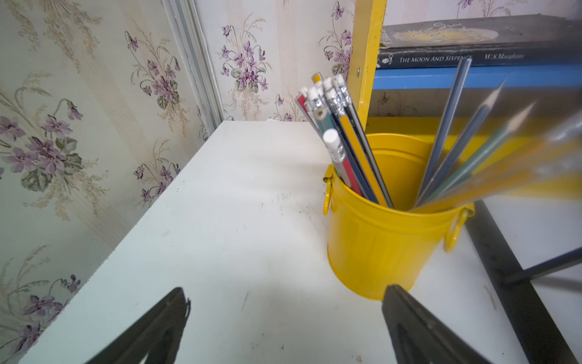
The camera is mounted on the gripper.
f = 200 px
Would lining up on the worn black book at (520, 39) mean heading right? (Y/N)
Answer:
Y.
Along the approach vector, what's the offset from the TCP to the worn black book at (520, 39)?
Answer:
About 17.9 centimeters.
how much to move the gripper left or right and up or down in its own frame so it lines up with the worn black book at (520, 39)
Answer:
Right 23.3 centimeters and up 11.3 centimeters.
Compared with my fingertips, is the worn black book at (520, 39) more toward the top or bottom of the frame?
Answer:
Top.
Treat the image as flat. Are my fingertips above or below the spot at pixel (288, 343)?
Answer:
Above.
